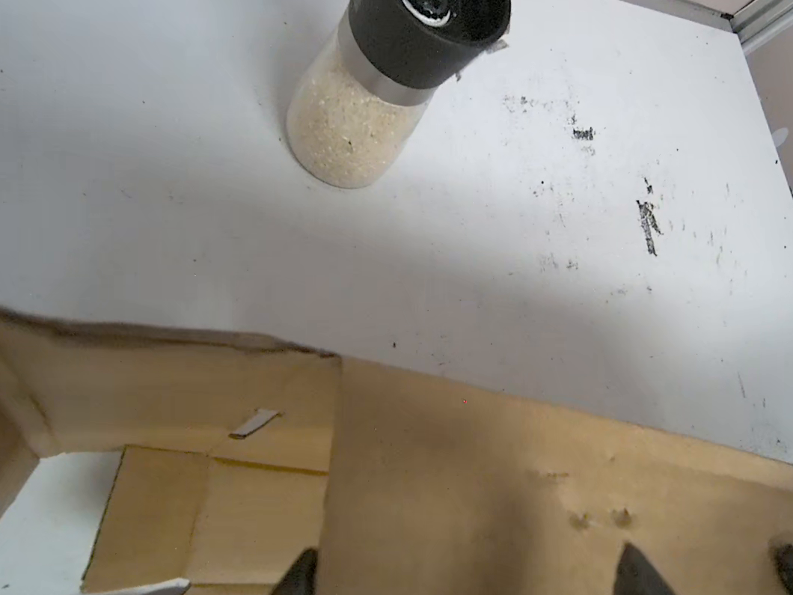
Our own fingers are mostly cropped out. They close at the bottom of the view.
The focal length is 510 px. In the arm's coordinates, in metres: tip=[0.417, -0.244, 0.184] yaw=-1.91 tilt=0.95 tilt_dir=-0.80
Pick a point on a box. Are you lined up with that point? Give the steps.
Box: at (470, 501)
Where the gripper would land if lowered vertically: (464, 574)
Error right in the picture ≈ 0.003 m
Error up in the picture ≈ 0.013 m
Picture right, in the arm's axes = (cos(yaw), sin(yaw)) = (cos(-1.91), sin(-1.91)) = (-0.333, -0.943)
Picture up, in the arm's axes = (-sin(yaw), cos(yaw)) = (0.943, -0.333)
Move = error right × picture right + error up × picture up = 0.003 × (-0.333, -0.943) + 0.013 × (0.943, -0.333) = (0.011, -0.007) m
New position = tip + move = (0.417, -0.244) + (0.011, -0.007) = (0.428, -0.251) m
Length of the move = √(0.011² + (-0.007)²) = 0.013 m
Lined up (within 0.02 m)? 0.013 < 0.02, so yes
